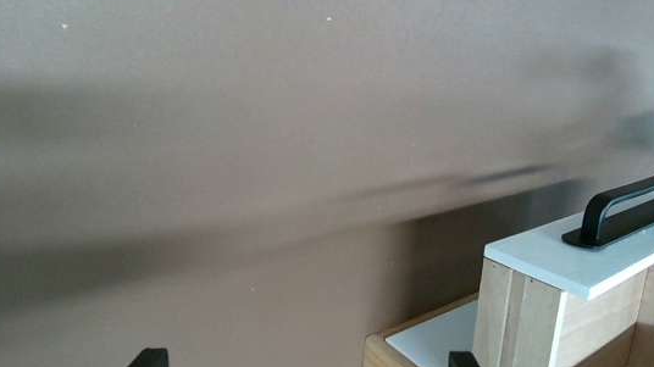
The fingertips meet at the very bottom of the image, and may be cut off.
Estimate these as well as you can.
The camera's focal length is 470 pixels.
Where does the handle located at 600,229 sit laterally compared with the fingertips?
8.1 in to the right
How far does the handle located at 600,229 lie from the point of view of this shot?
13.9 in
